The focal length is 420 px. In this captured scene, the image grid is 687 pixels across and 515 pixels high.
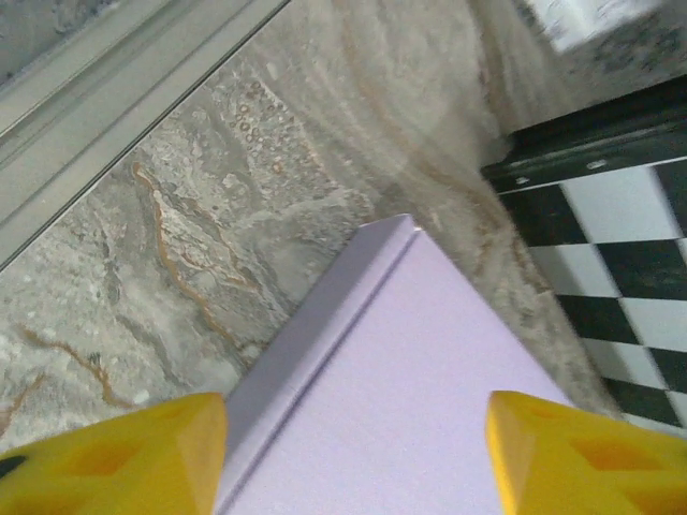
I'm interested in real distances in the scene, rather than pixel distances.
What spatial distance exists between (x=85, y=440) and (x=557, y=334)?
27.2 centimetres

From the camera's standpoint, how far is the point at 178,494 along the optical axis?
0.07m

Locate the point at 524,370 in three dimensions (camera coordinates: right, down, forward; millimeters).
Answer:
(82, 52, 195)

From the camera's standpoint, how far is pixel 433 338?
16.5cm

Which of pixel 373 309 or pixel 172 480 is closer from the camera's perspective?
pixel 172 480

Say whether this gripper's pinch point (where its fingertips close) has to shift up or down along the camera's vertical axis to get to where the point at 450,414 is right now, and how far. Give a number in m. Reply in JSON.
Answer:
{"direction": "down", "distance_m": 0.028}

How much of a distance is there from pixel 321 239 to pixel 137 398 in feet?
0.31

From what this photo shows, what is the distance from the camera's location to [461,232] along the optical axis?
231mm

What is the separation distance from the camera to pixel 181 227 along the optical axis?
15.9 centimetres

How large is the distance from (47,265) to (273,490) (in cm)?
10.4

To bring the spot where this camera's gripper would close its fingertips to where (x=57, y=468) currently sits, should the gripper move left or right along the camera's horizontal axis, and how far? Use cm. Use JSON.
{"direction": "left", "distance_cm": 4.4}

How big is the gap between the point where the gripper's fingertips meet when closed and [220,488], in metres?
0.06

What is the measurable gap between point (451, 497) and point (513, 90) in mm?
226

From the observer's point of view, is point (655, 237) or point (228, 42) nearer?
point (228, 42)

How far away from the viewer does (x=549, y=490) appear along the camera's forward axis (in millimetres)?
65

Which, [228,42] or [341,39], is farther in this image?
[341,39]

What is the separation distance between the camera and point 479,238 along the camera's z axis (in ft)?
0.78

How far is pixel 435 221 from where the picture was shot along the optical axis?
22.2 centimetres

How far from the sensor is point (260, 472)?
130 mm

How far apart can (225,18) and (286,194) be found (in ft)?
0.25

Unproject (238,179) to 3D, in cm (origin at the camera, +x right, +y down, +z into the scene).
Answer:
(-4.4, -3.2, 17.0)

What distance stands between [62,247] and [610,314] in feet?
0.91

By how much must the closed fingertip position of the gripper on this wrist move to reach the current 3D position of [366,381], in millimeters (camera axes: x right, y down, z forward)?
(5, 9, 57)

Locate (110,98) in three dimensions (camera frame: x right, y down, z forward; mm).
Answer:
(-86, -58, 151)

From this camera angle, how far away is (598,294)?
0.802ft

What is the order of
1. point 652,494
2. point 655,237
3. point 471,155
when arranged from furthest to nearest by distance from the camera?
point 471,155, point 655,237, point 652,494

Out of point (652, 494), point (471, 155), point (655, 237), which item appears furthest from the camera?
point (471, 155)
